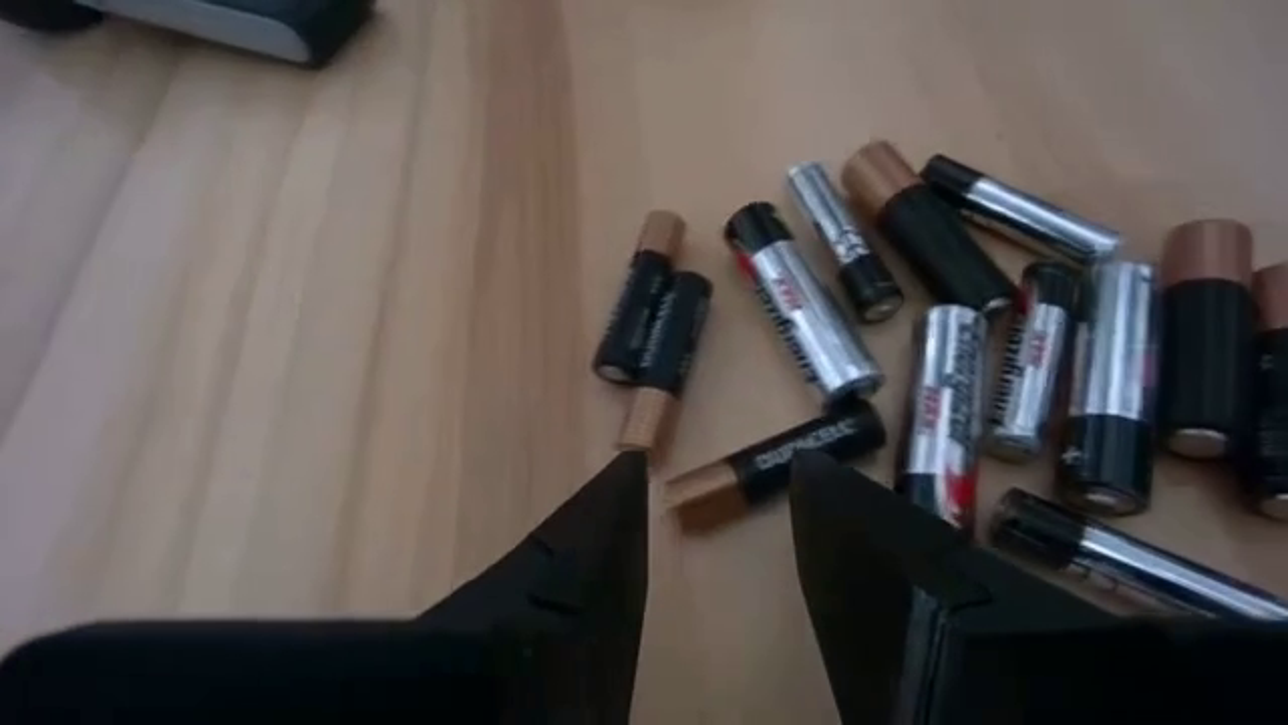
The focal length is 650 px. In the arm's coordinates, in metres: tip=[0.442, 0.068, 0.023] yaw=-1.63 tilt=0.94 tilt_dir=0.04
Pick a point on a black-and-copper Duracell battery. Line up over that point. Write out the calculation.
Black-and-copper Duracell battery: at (922, 230)
Spot straight below the gripper: (712, 507)
Error right in the picture ~ 0.049 m
Error up in the picture ~ 0.056 m
Picture right, in the arm's axes = (cos(yaw), sin(yaw)) = (cos(-1.63), sin(-1.63)) = (-0.059, -0.998)
Picture up, in the arm's axes = (-sin(yaw), cos(yaw)) = (0.998, -0.059)
Move = error right * picture right + error up * picture up = 0.049 * (-0.059, -0.998) + 0.056 * (0.998, -0.059) = (0.053, -0.052) m
Target = tip + move = (0.442, 0.068) + (0.053, -0.052) = (0.495, 0.016) m
Distance to move = sqrt(0.053**2 + (-0.052)**2) = 0.074 m
Lined up already (within 0.02 m)? 0.074 >= 0.02, so no
